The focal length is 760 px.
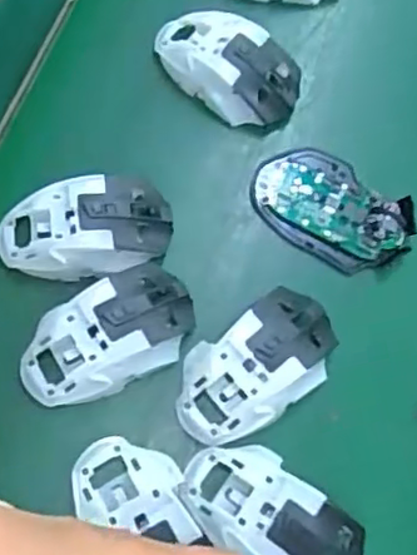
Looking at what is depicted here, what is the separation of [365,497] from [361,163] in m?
0.233

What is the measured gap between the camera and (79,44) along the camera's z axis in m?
0.581

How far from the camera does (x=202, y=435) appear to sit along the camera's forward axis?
19.05 inches

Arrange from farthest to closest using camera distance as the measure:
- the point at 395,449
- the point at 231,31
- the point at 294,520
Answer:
the point at 231,31
the point at 395,449
the point at 294,520

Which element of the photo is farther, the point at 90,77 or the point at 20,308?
the point at 90,77

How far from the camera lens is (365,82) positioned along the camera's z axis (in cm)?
58.4

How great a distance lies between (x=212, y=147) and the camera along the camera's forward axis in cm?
55.6

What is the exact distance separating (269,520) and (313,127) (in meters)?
0.284

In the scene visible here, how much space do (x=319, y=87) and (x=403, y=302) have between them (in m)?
0.180

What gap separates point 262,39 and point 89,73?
0.135 metres

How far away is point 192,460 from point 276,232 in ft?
0.549

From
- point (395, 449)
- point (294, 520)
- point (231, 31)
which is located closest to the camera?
point (294, 520)

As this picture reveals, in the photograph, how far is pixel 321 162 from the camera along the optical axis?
55.4cm

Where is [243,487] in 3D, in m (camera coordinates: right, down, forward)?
(0.021, 0.125, 0.459)

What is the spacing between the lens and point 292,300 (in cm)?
50.5

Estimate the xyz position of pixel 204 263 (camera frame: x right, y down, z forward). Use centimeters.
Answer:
(-0.3, -1.0, 53.4)

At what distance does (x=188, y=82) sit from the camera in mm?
555

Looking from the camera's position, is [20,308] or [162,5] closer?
[20,308]

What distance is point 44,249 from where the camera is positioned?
19.47 inches

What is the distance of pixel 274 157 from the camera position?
0.553 metres

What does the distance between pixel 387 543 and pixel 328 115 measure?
0.991 feet

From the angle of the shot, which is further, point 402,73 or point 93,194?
point 402,73

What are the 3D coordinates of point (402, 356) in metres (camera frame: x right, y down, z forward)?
(0.130, 0.052, 0.513)
